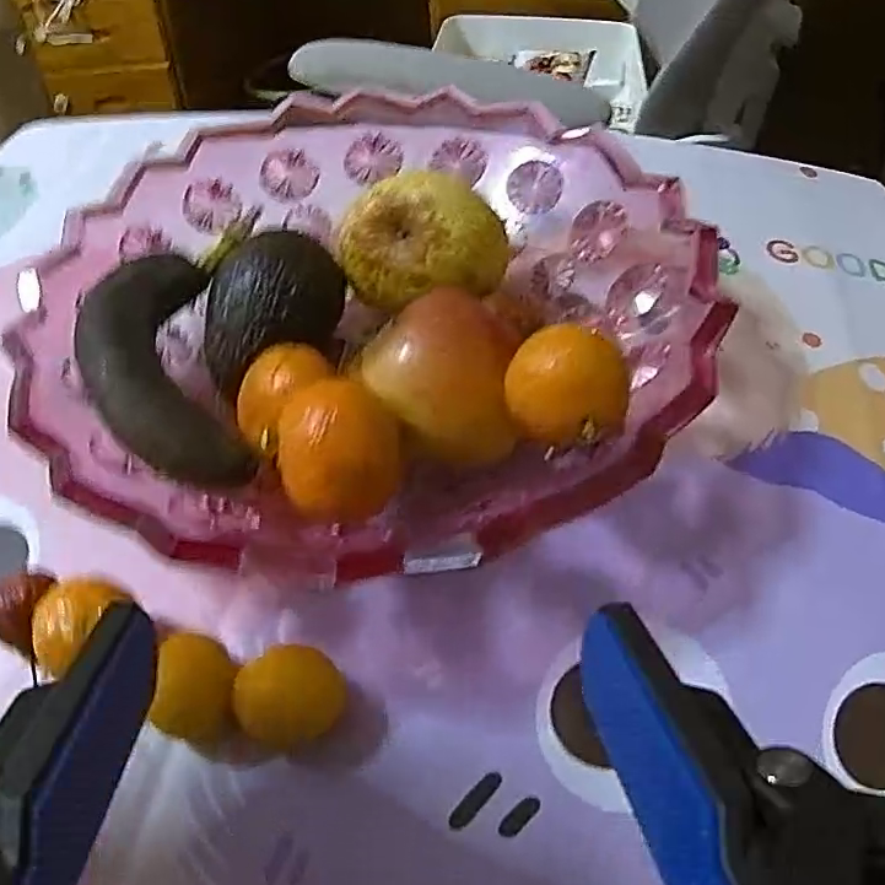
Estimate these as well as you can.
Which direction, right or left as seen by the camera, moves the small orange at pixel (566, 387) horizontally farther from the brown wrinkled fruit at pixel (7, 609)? right
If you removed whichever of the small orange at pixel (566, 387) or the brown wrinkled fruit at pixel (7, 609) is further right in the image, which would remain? the brown wrinkled fruit
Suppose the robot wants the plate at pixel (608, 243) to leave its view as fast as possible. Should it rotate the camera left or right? left
